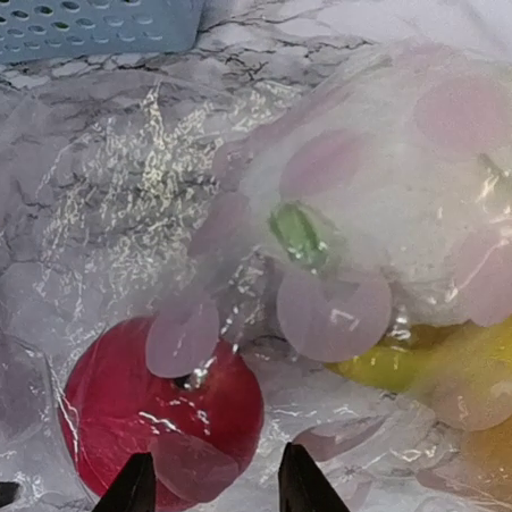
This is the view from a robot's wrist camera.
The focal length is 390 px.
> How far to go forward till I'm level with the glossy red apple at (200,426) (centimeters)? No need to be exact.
2 cm more.
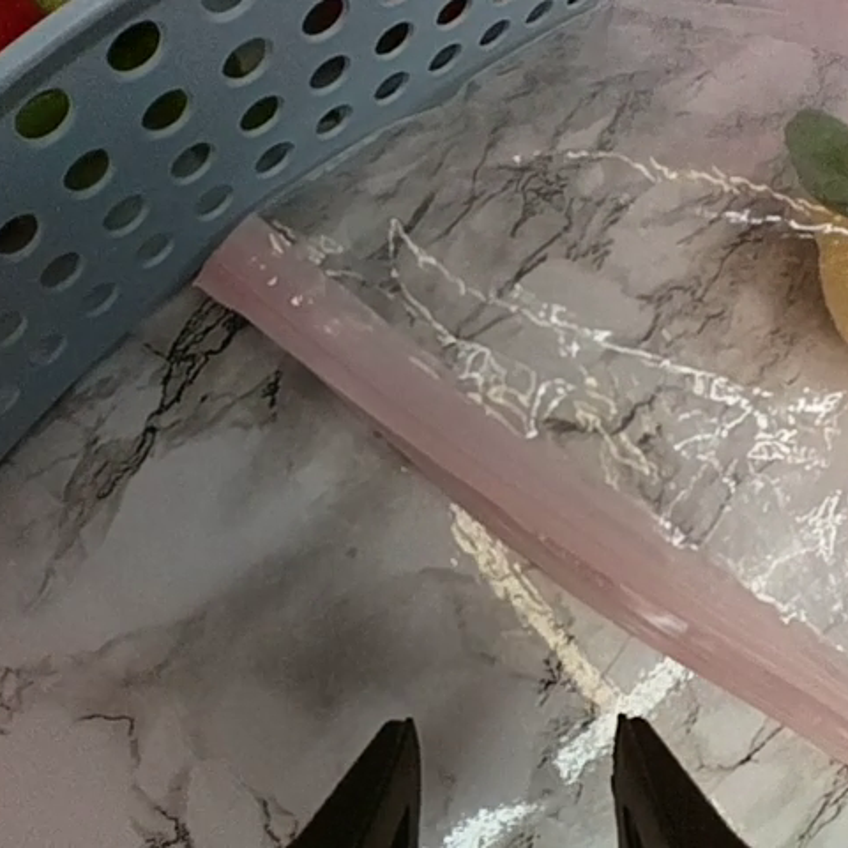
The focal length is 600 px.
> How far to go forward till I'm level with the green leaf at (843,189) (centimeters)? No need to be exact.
6 cm more.
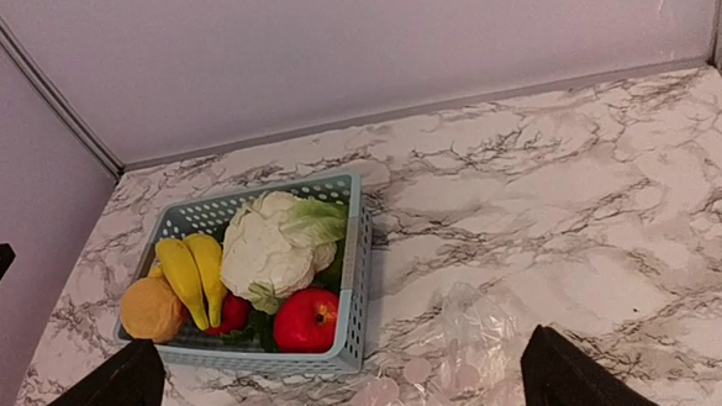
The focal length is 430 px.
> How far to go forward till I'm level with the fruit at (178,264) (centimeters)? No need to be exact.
26 cm more.
